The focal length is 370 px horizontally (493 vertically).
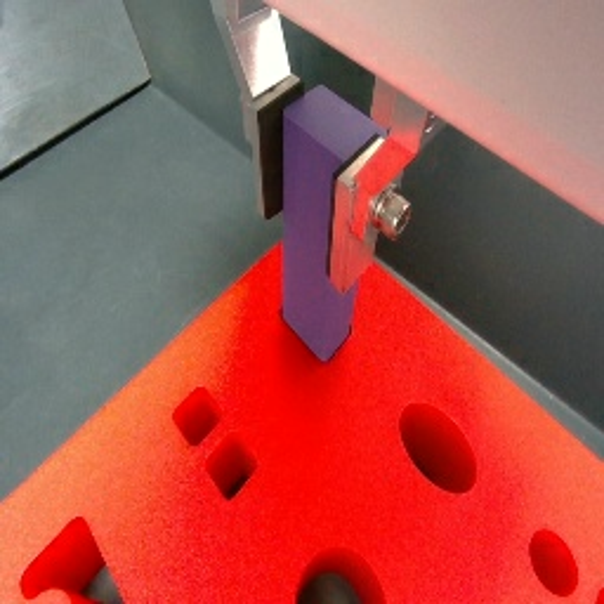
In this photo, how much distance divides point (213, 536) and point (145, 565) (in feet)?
0.090

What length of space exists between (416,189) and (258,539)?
193mm

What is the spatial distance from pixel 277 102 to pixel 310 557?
13.4 centimetres

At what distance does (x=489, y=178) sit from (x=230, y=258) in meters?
0.183

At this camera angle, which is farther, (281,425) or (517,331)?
(517,331)

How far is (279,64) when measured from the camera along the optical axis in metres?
0.135

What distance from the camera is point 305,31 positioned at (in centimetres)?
26.2

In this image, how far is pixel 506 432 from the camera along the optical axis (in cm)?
18.7

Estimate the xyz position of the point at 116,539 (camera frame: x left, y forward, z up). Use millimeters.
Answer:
(73, 149, -73)

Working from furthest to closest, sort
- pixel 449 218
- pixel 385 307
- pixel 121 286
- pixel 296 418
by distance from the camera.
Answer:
pixel 121 286, pixel 449 218, pixel 385 307, pixel 296 418

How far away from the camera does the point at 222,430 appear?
181 millimetres

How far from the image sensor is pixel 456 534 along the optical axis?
0.503 ft

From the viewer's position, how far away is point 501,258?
231 millimetres

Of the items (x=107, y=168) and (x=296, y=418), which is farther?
(x=107, y=168)

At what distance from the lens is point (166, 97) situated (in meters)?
0.387

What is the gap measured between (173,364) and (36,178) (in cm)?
24.4

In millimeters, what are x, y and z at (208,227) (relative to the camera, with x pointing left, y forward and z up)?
(71, 301, 45)

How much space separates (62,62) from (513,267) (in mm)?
413

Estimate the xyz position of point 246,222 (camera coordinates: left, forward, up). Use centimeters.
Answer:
(4.0, 30.4, 4.9)

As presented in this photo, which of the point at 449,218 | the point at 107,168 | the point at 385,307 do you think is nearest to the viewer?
the point at 385,307

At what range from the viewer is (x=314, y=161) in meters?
0.135

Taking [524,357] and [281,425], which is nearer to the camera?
[281,425]

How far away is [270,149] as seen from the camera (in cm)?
14.4
